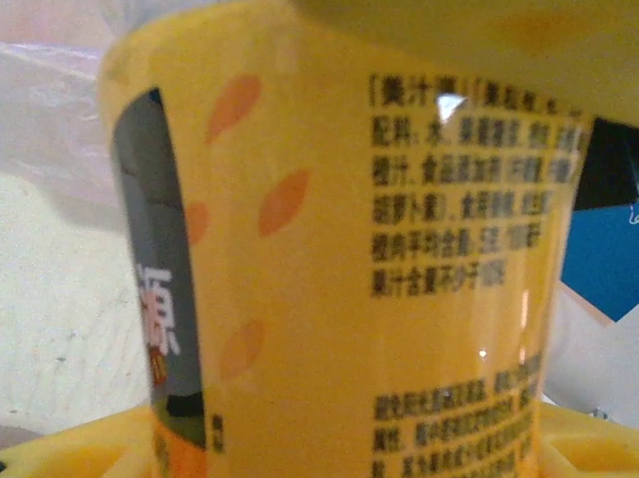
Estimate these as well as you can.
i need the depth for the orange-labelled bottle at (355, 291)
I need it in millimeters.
49 millimeters.

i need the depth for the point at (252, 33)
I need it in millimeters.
46 millimeters.

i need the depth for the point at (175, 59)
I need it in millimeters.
50 millimeters.

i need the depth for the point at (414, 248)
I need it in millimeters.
49 millimeters.

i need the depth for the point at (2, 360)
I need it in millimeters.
225 millimeters.

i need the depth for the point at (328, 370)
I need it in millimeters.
50 millimeters.

